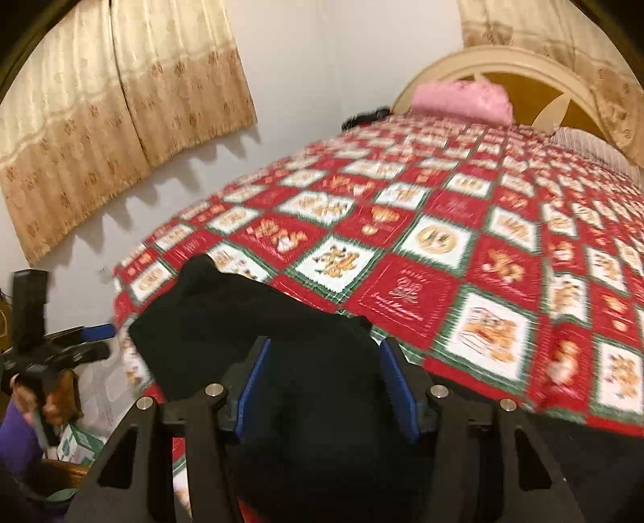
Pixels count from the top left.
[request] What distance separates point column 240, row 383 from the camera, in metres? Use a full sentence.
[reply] From the lens, point column 240, row 383 is about 0.078 metres away.
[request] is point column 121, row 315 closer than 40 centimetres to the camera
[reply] yes
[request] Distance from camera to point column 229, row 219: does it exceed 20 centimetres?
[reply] yes
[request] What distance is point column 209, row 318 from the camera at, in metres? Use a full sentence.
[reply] The depth of point column 209, row 318 is 0.204 metres.
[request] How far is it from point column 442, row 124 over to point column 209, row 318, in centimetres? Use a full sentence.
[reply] Measured in 3D, the distance from point column 442, row 124 to point column 209, row 318 is 106.2 centimetres.
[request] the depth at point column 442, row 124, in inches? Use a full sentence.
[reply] From where the picture was taken, point column 442, row 124 is about 30.8 inches away.
